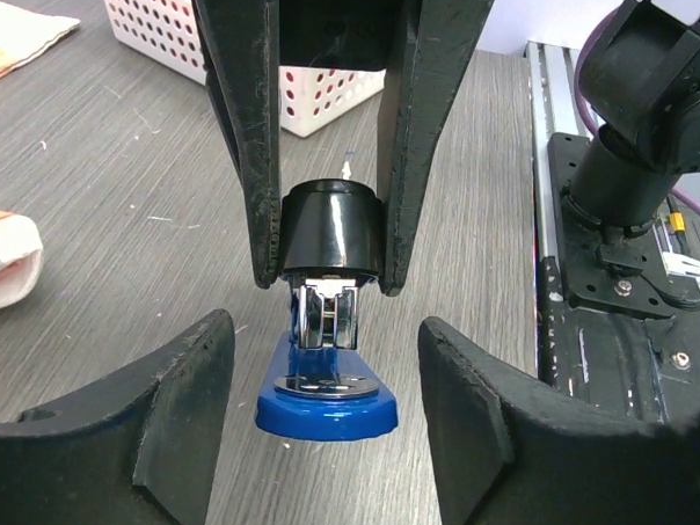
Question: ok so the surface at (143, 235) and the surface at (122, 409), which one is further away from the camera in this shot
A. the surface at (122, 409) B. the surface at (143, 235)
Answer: B.

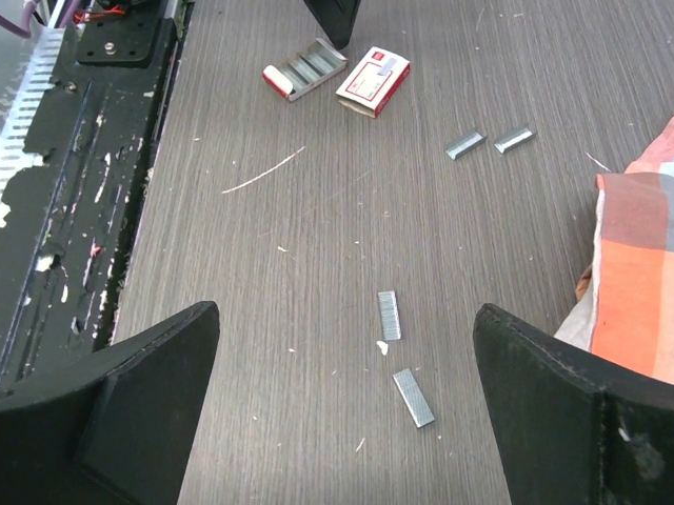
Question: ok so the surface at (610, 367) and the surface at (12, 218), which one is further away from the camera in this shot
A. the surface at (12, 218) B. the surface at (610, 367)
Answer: A.

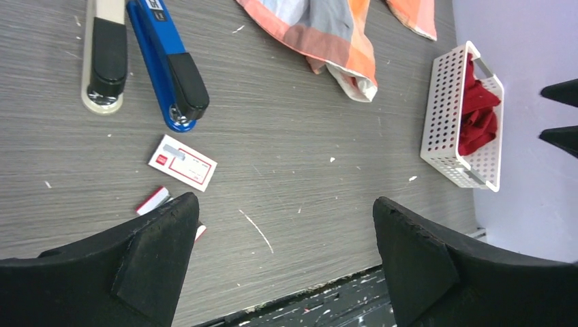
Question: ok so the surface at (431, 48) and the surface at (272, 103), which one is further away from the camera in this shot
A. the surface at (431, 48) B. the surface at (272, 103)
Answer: A.

